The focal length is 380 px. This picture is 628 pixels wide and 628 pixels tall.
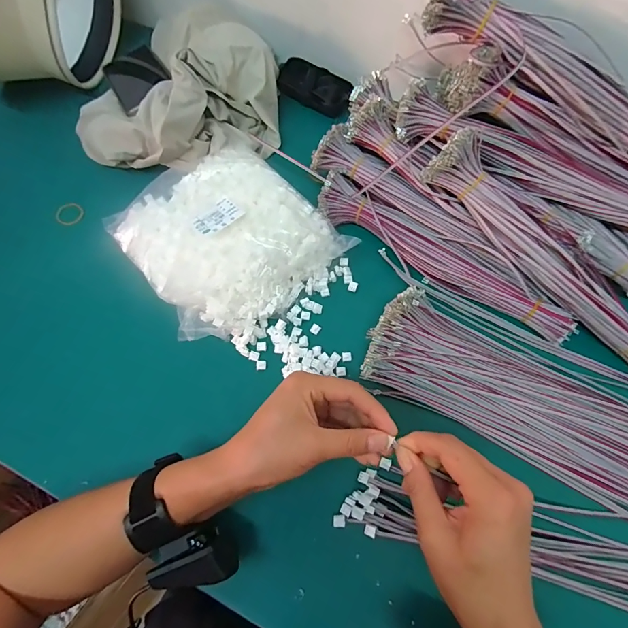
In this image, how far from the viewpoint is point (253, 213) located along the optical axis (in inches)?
15.92

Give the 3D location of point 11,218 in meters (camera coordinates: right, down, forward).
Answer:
(-0.547, -0.175, 0.713)

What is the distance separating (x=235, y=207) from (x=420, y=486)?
314mm

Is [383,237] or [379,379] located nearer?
[379,379]

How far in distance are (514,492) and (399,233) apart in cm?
26.9

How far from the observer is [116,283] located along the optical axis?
0.941m

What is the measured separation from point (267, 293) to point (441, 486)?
0.234m

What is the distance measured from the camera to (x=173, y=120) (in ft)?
1.417

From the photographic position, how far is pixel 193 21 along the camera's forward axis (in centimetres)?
50.6

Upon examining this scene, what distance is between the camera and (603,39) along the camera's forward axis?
1.175 feet

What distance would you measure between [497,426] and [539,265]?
0.520 ft

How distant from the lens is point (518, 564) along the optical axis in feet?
0.734

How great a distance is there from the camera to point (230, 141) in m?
0.473

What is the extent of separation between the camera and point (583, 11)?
1.131 feet

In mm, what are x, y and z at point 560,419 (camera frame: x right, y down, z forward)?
(226, 96, 345)

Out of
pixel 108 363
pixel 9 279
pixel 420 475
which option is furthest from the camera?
pixel 108 363

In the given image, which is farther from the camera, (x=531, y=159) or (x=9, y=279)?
(x=9, y=279)

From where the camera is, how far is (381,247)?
0.430m

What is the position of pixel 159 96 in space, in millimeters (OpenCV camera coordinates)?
(-177, -252, 446)

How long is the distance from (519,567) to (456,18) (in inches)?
16.98

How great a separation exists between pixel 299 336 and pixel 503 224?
22.9cm

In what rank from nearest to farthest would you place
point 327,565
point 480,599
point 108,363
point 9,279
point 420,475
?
point 480,599
point 420,475
point 327,565
point 9,279
point 108,363

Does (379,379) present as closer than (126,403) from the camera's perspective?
Yes
